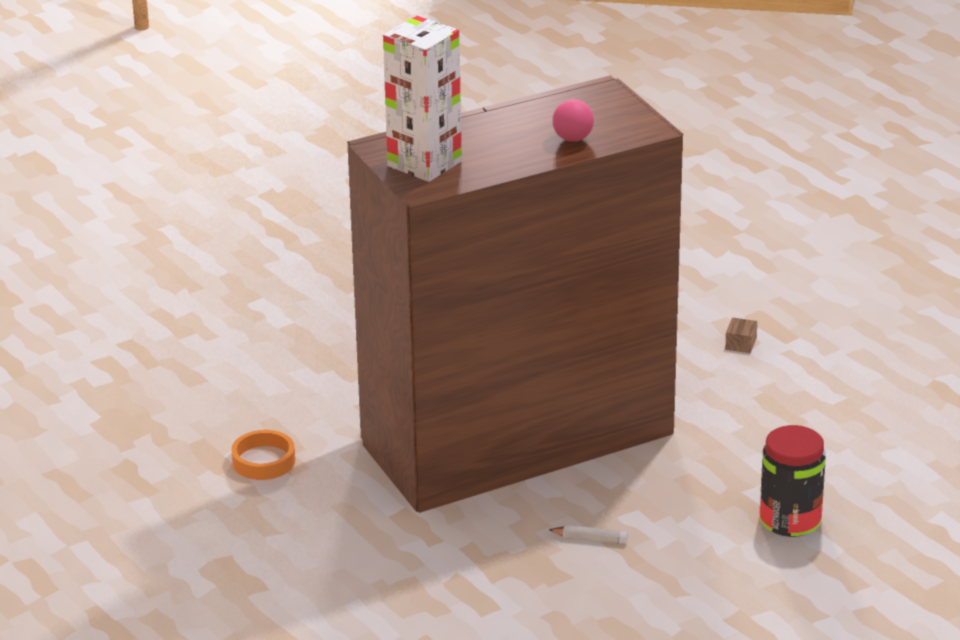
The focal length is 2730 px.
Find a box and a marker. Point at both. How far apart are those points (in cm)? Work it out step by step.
Box: at (422, 97), depth ≈ 357.0 cm
Marker: at (592, 534), depth ≈ 378.2 cm
Offset across the image ≈ 63.1 cm
Depth offset = 378.2 - 357.0 = 21.2 cm
Total distance = sqrt(offset across the image^2 + depth offset^2) = sqrt(63.1^2 + 21.2^2) = 66.6 cm
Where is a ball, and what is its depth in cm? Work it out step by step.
Location: (573, 120)
Edge pixels: (552, 121), (593, 121)
Apparent span = 593 - 552 = 41 px
Actual span ≈ 5.5 cm
Depth = focal length * actual span / apparent span = 2730 * 5.5 / 41 = 366.2 cm
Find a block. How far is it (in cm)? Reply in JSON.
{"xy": [741, 335], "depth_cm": 416.9}
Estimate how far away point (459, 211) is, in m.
3.621
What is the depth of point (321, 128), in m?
4.797
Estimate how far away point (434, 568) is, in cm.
374.6
